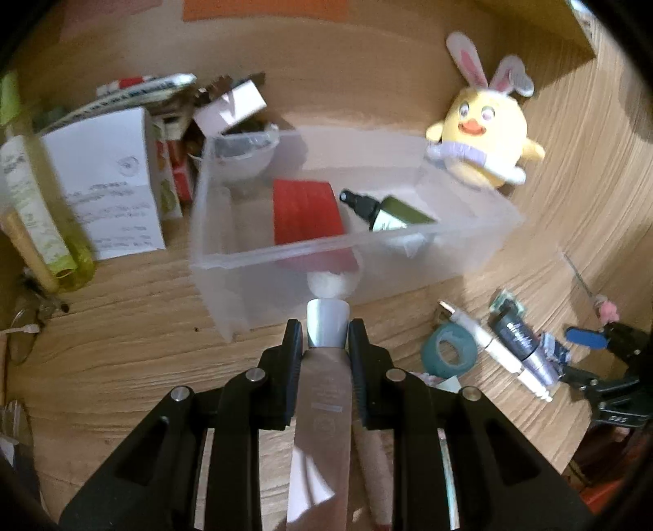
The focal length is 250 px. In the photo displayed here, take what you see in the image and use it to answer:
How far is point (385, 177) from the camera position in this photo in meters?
0.29

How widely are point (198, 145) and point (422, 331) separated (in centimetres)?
27.7

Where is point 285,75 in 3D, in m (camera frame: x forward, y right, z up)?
(0.255, -0.052, 0.245)

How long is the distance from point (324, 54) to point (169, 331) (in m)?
0.36

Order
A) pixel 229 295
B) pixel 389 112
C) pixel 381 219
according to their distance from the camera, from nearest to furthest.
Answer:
pixel 229 295, pixel 381 219, pixel 389 112

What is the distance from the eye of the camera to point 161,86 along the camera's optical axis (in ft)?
0.46

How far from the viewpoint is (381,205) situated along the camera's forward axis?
0.20 meters

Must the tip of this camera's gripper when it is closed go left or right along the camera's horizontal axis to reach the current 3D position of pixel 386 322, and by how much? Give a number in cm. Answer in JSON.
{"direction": "right", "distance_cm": 4.5}

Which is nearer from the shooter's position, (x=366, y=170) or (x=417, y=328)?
(x=417, y=328)

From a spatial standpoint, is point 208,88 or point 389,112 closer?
point 208,88

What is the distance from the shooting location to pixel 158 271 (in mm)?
183

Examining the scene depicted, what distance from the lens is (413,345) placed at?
16.8cm

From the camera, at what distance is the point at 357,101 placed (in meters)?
0.32

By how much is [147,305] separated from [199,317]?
50 millimetres

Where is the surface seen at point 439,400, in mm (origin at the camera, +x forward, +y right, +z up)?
(66, 36, -44)

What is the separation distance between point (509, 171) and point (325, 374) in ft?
1.21

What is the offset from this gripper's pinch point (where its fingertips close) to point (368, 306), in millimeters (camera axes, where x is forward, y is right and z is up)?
(57, 32, 3)

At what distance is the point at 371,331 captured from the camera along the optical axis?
173 mm

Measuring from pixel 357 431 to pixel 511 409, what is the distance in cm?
12.6

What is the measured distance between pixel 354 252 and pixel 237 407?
0.09 meters

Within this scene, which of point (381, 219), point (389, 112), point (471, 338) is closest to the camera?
point (471, 338)

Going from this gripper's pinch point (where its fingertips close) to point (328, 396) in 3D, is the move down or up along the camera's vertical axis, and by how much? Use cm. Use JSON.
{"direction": "down", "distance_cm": 1.8}

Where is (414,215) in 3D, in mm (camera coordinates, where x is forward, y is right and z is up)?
(197, 74, 41)

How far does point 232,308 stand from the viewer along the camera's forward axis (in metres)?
0.13

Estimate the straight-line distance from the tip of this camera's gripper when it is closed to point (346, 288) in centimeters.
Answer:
3.9

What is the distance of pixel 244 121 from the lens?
23.7 centimetres

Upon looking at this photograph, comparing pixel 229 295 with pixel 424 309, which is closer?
pixel 229 295
